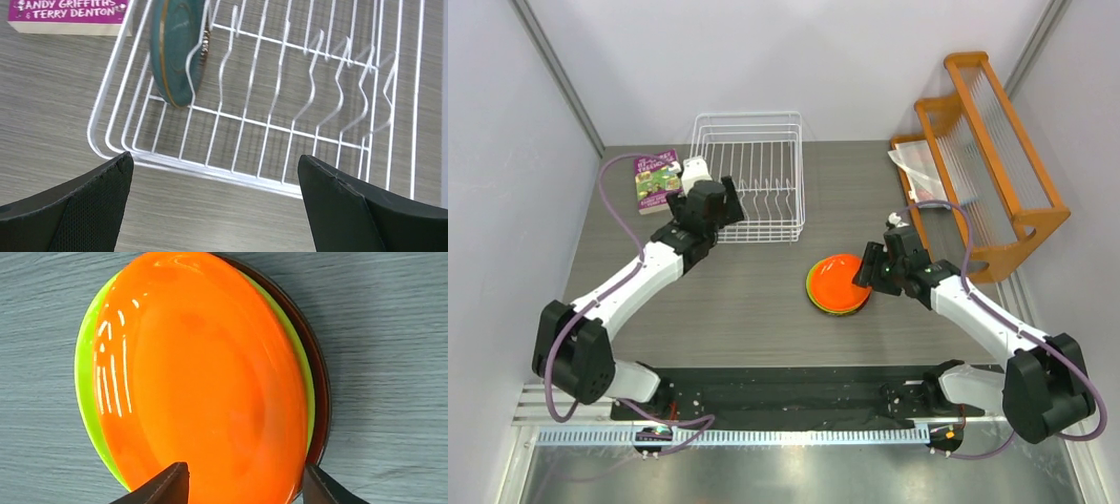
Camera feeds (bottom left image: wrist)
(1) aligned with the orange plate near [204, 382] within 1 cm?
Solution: No.
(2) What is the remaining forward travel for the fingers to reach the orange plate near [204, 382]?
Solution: Estimated 0.054 m.
